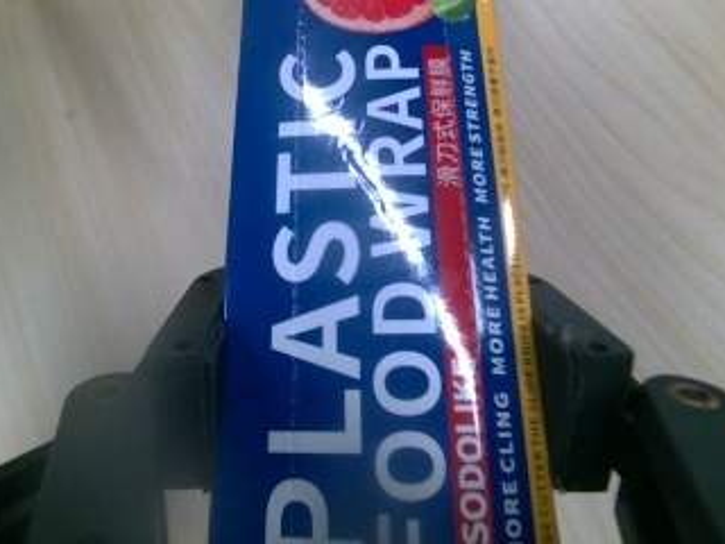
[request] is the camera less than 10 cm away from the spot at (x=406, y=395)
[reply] Yes
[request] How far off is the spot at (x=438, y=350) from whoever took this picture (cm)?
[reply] 6.8 cm
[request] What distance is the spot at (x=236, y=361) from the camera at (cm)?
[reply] 6.7 cm
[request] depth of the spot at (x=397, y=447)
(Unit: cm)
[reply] 6.4 cm
